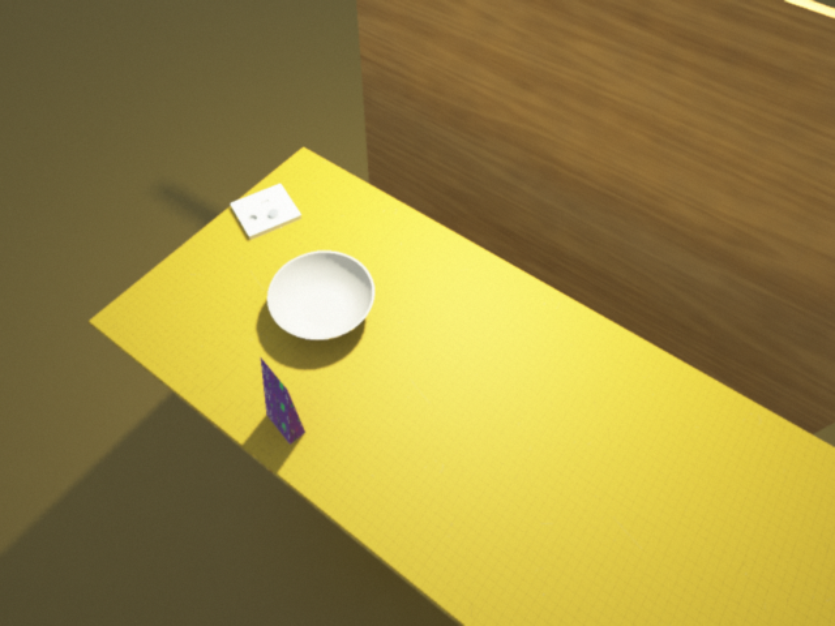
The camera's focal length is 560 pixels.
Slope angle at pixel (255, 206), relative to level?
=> 0°
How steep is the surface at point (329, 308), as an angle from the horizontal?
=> 0°
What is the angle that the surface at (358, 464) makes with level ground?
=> 0°
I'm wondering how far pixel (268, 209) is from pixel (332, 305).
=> 10.3 in
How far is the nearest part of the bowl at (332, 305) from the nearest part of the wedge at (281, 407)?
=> 3.9 in
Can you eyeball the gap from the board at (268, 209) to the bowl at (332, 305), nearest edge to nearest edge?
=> 5.1 in
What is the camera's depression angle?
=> 58°
